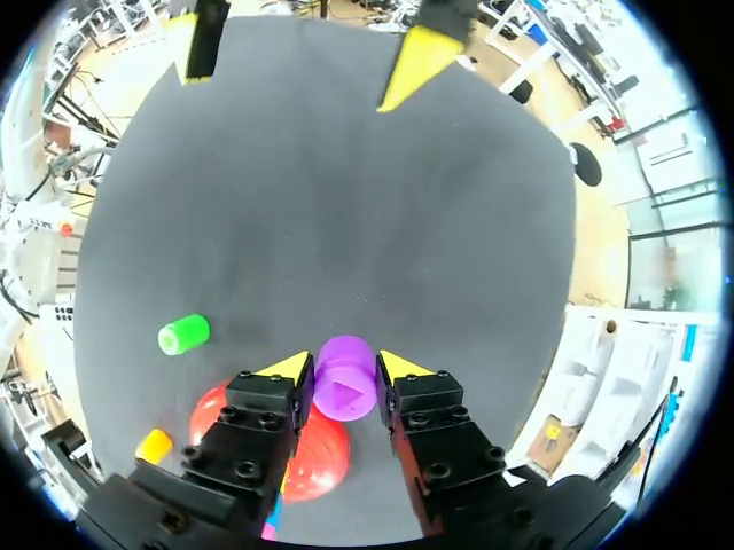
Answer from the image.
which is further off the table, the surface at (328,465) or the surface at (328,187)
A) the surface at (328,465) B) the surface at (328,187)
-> A)
